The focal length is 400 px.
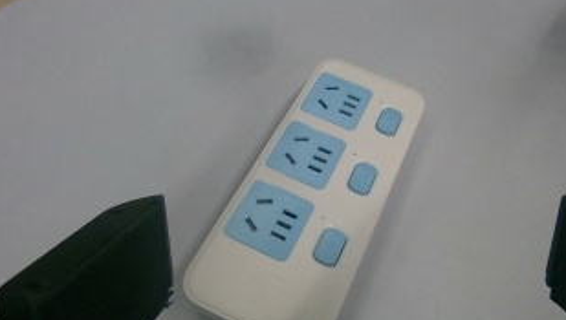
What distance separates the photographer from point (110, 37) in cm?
30.3

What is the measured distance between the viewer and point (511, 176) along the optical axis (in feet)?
0.79

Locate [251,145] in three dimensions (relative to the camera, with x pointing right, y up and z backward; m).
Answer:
(-0.019, 0.009, -0.255)

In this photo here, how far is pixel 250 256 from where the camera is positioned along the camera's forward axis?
18.7 centimetres

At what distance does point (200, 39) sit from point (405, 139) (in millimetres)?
170

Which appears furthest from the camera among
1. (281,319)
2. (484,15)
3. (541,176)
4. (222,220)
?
(484,15)

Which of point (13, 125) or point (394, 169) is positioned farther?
point (13, 125)

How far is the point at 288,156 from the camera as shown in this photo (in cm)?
21.6

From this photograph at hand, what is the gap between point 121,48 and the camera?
0.30 m

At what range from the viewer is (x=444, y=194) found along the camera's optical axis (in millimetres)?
235

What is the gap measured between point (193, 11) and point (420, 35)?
0.577 ft

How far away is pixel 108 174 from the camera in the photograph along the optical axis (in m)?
0.24

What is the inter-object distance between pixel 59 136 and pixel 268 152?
5.34 inches

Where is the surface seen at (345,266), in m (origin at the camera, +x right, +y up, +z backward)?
(0.030, -0.050, -0.184)

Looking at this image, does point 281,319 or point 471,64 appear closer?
point 281,319

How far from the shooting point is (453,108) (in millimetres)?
270

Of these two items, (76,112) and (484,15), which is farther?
(484,15)

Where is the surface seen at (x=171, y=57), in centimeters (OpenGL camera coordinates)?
(-7.8, 7.2, -29.3)

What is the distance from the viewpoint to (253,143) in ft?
0.84

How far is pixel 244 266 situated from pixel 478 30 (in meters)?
0.27

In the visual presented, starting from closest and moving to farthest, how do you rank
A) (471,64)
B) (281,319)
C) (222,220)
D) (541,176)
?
(281,319)
(222,220)
(541,176)
(471,64)

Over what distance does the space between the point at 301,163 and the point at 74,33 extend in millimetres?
204

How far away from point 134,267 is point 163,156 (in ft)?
0.60
